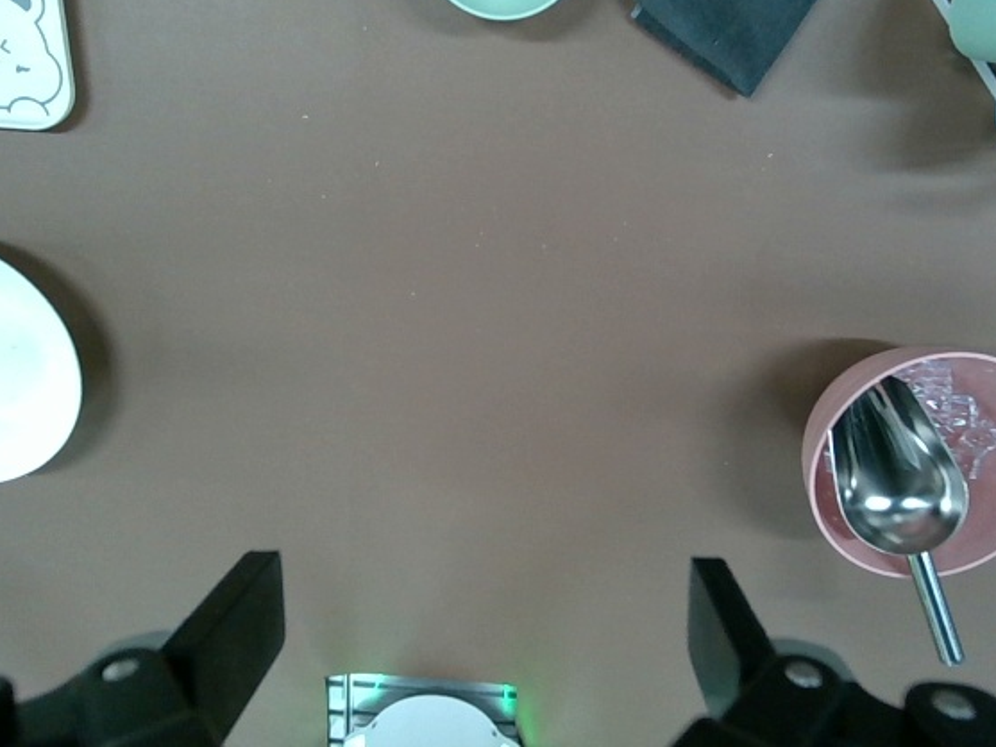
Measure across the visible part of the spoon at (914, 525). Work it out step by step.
Actual size ≈ 8.1 cm
Edges: (877, 548), (966, 494)
Apparent size = sqrt((966 - 877)^2 + (548 - 494)^2) = 104 px
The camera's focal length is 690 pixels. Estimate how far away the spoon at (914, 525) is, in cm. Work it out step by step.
Distance = focal length * actual size / apparent size = 690 * 8.1 / 104 = 53.7 cm
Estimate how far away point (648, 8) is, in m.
0.51
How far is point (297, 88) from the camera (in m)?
0.54
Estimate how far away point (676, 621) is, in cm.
69.3
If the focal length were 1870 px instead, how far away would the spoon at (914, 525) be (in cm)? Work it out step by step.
Distance = focal length * actual size / apparent size = 1870 * 8.1 / 104 = 145.6 cm
